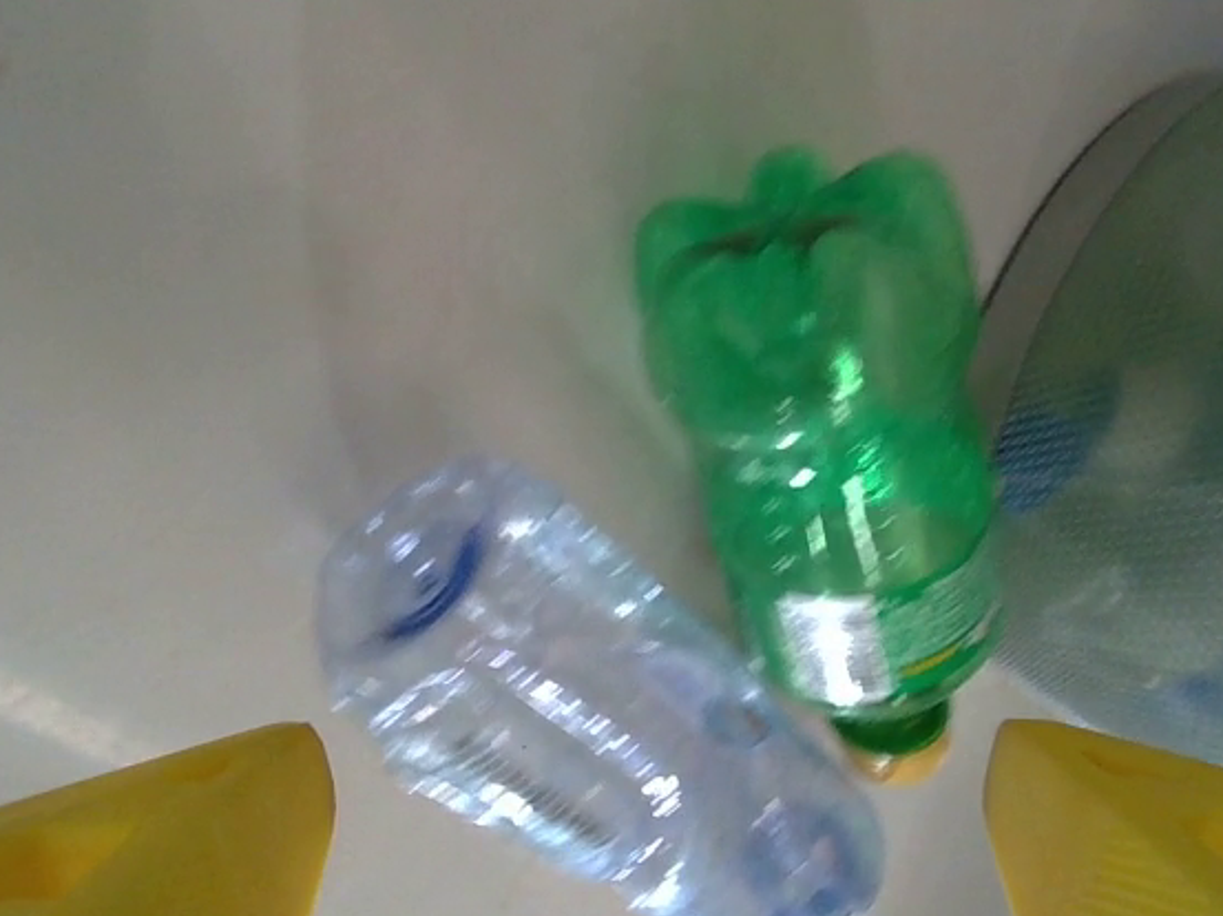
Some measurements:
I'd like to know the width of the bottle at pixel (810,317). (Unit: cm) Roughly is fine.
5 cm.
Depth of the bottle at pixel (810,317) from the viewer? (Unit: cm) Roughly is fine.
14 cm.
